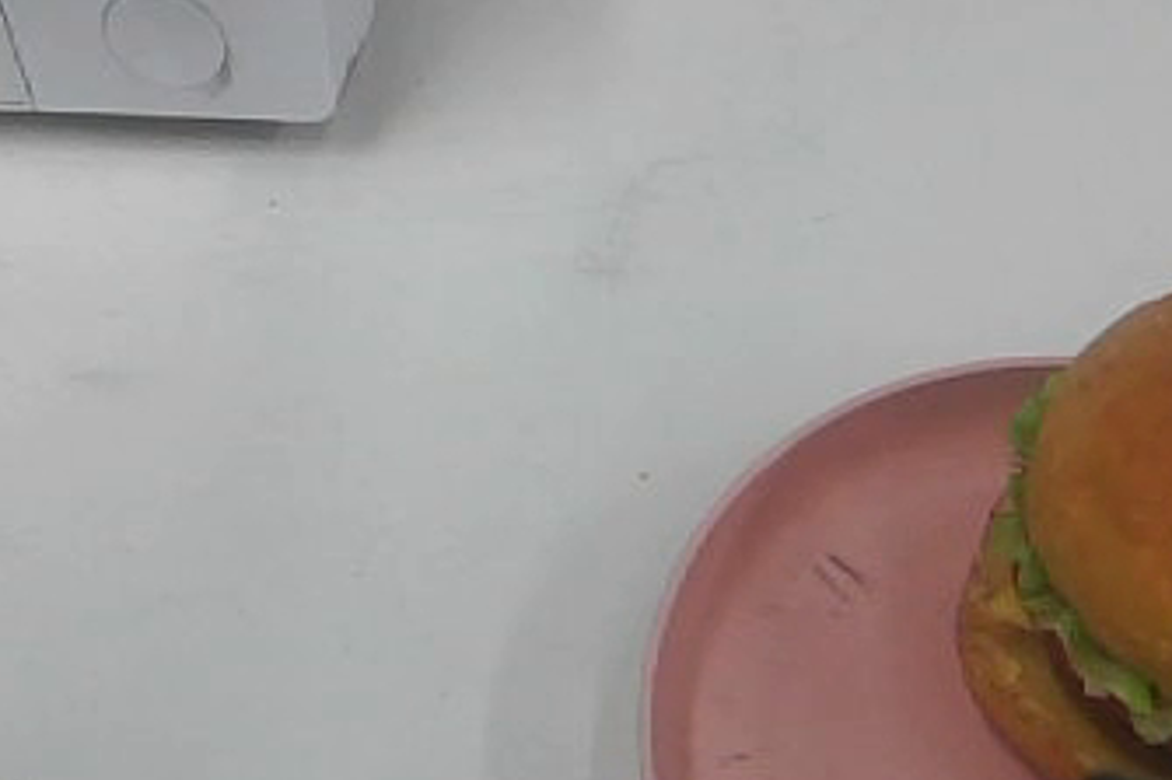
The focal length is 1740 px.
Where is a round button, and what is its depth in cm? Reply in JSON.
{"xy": [162, 33], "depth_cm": 49.8}
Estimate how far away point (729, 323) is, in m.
0.488
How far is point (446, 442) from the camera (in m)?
0.464
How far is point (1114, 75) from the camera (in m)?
0.551
